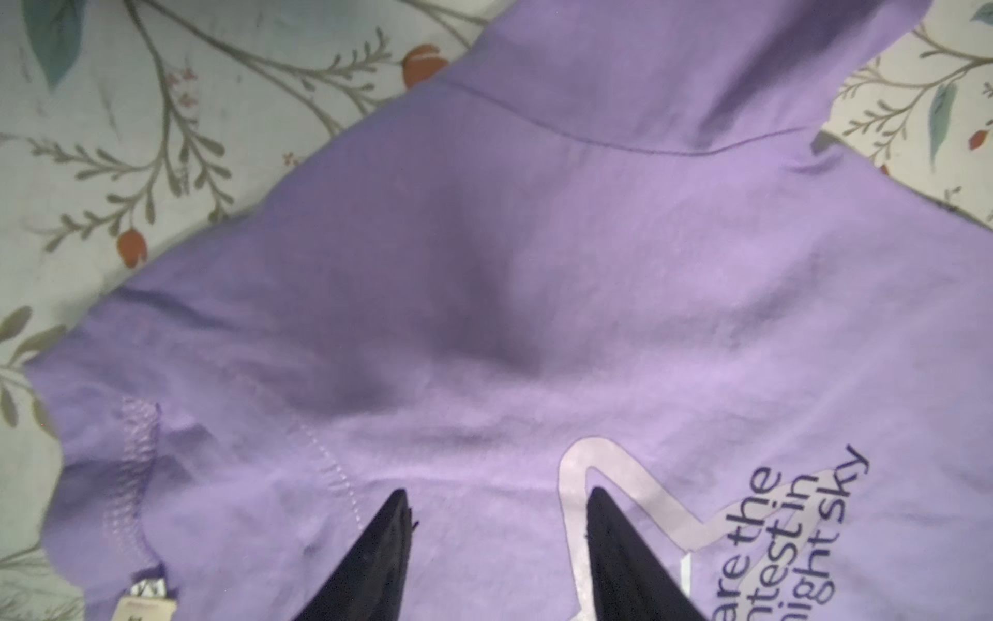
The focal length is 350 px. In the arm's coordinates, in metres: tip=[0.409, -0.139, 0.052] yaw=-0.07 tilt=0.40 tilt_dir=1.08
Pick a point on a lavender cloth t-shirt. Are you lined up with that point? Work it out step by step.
Lavender cloth t-shirt: pixel (570, 281)
Going straight down, the gripper lands at: (477, 446)
Offset right in the image: about 0.034 m
Offset up in the image: about 0.058 m
Image right, in the arm's axes = (cos(yaw), sin(yaw)) = (cos(-0.07), sin(-0.07)) = (0.998, -0.070)
Image up, in the arm's axes = (-sin(yaw), cos(yaw)) = (0.070, 0.998)
Move = offset right * image right + offset up * image up = 0.034 * (0.998, -0.070) + 0.058 * (0.070, 0.998) = (0.038, 0.056) m
New position = tip + move = (0.409, -0.139) + (0.038, 0.056) = (0.447, -0.083) m
Distance to move = sqrt(0.038^2 + 0.056^2) = 0.068 m
Lined up (within 0.02 m)? 0.068 >= 0.02, so no
